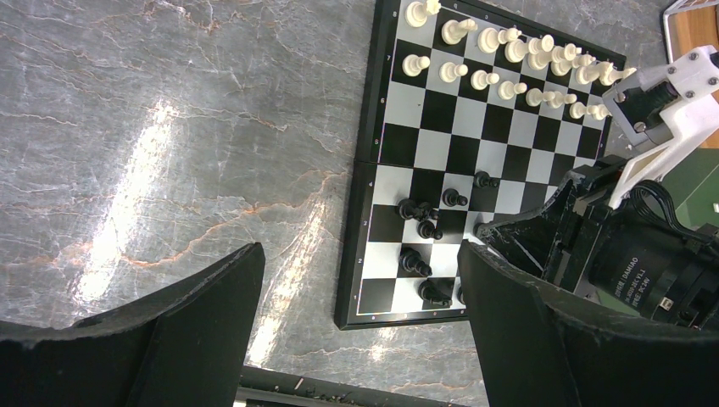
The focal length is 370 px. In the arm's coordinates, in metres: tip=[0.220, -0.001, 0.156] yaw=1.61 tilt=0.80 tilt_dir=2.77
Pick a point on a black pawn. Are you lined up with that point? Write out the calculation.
Black pawn: pixel (413, 264)
Spot straight below the gripper: (288, 198)
Offset right in the image ≈ 0.101 m
Offset up in the image ≈ -0.060 m
Image right, in the arm's axes = (cos(yaw), sin(yaw)) = (cos(1.61), sin(1.61)) = (-0.039, 0.999)
Image up, in the arm's axes = (-sin(yaw), cos(yaw)) = (-0.999, -0.039)
Move = offset right × image right + offset up × image up = 0.101 × (-0.039, 0.999) + (-0.060) × (-0.999, -0.039) = (0.056, 0.103) m
Target = tip + move = (0.220, -0.001) + (0.056, 0.103) = (0.276, 0.102) m
Distance to move = √(0.056² + 0.103²) = 0.117 m
Lined up (within 0.02 m)? 0.117 ≥ 0.02, so no
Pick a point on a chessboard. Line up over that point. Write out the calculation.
Chessboard: pixel (443, 131)
Spot straight below the gripper: (288, 198)
Offset right in the image ≈ 0.127 m
Offset up in the image ≈ 0.052 m
Image right, in the arm's axes = (cos(yaw), sin(yaw)) = (cos(1.61), sin(1.61)) = (-0.039, 0.999)
Image up, in the arm's axes = (-sin(yaw), cos(yaw)) = (-0.999, -0.039)
Move = offset right × image right + offset up × image up = 0.127 × (-0.039, 0.999) + 0.052 × (-0.999, -0.039) = (-0.057, 0.125) m
Target = tip + move = (0.220, -0.001) + (-0.057, 0.125) = (0.163, 0.124) m
Distance to move = √((-0.057)² + 0.125²) = 0.137 m
Lined up before moving (within 0.02 m)? 0.137 ≥ 0.02, so no
